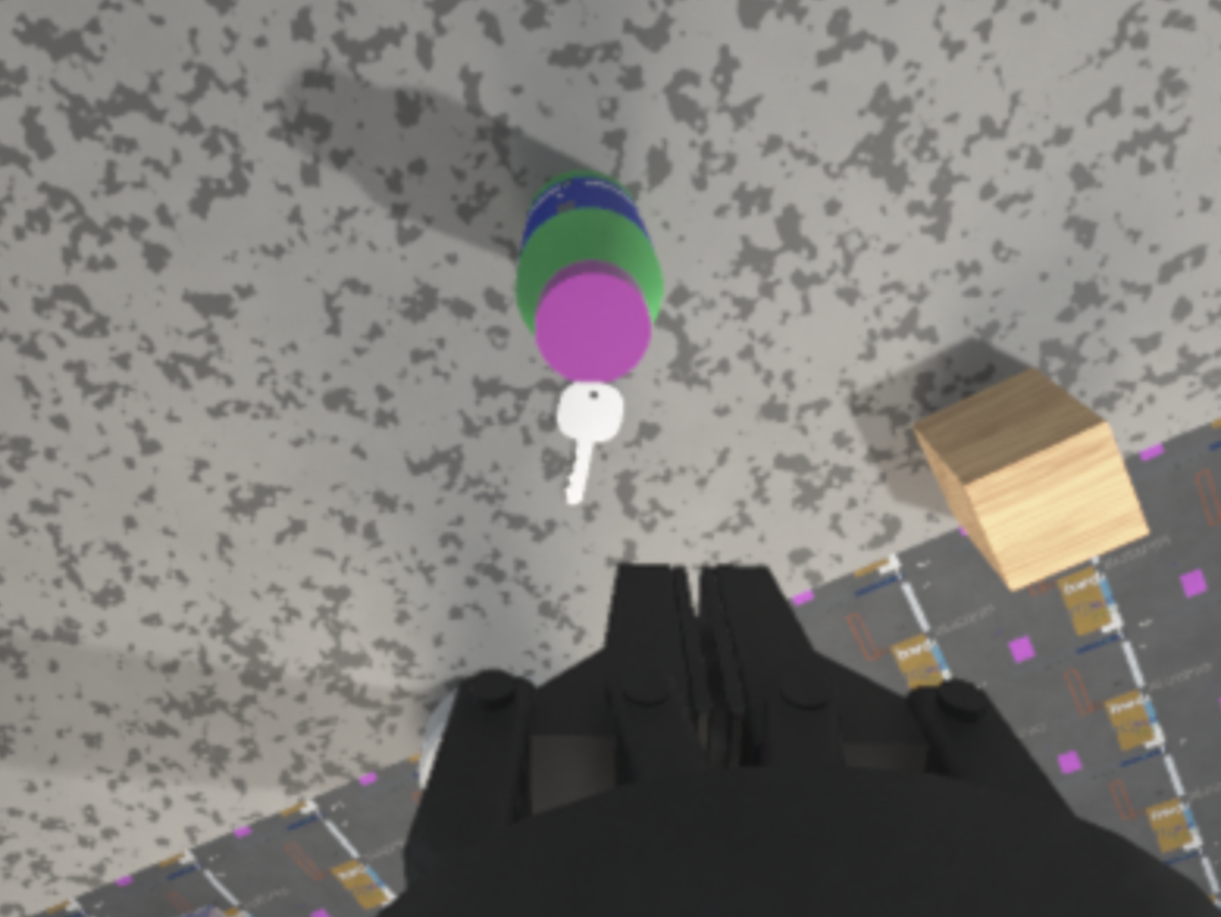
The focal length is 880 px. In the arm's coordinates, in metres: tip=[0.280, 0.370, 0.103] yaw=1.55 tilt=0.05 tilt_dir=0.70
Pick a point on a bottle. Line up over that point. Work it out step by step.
Bottle: pixel (590, 292)
Where the gripper would land: (628, 329)
Gap right in the picture ~ -0.009 m
Gap up in the picture ~ 0.010 m
Picture right, in the arm's axes = (cos(yaw), sin(yaw)) = (cos(1.55), sin(1.55)) = (0.021, 1.000)
Picture up, in the arm's axes = (-sin(yaw), cos(yaw)) = (-1.000, 0.021)
Move = gap right * picture right + gap up * picture up = -0.009 * (0.021, 1.000) + 0.010 * (-1.000, 0.021) = (-0.010, -0.009) m
Target = tip + move = (0.280, 0.370) + (-0.010, -0.009) = (0.270, 0.361) m
Length of the move = sqrt((-0.010)**2 + (-0.009)**2) = 0.013 m
Already lined up (within 0.02 m)? 0.013 < 0.02, so yes
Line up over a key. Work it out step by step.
Key: pixel (587, 424)
Where the gripper would land: (628, 329)
Gap right in the picture ~ -0.006 m
Gap up in the picture ~ -0.080 m
Picture right, in the arm's axes = (cos(yaw), sin(yaw)) = (cos(1.55), sin(1.55)) = (0.021, 1.000)
Picture up, in the arm's axes = (-sin(yaw), cos(yaw)) = (-1.000, 0.021)
Move = gap right * picture right + gap up * picture up = -0.006 * (0.021, 1.000) + (-0.080) * (-1.000, 0.021) = (0.080, -0.008) m
Target = tip + move = (0.280, 0.370) + (0.080, -0.008) = (0.360, 0.362) m
Length of the move = sqrt(0.080**2 + (-0.008)**2) = 0.080 m
Already lined up (within 0.02 m)? 0.080 >= 0.02, so no
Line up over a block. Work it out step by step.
Block: pixel (1031, 477)
Where the gripper would land: (628, 329)
Gap right in the picture ~ 0.151 m
Gap up in the picture ~ -0.079 m
Picture right, in the arm's axes = (cos(yaw), sin(yaw)) = (cos(1.55), sin(1.55)) = (0.021, 1.000)
Picture up, in the arm's axes = (-sin(yaw), cos(yaw)) = (-1.000, 0.021)
Move = gap right * picture right + gap up * picture up = 0.151 * (0.021, 1.000) + (-0.079) * (-1.000, 0.021) = (0.082, 0.149) m
Target = tip + move = (0.280, 0.370) + (0.082, 0.149) = (0.362, 0.519) m
Length of the move = sqrt(0.082**2 + 0.149**2) = 0.170 m
Already lined up (within 0.02 m)? 0.170 >= 0.02, so no
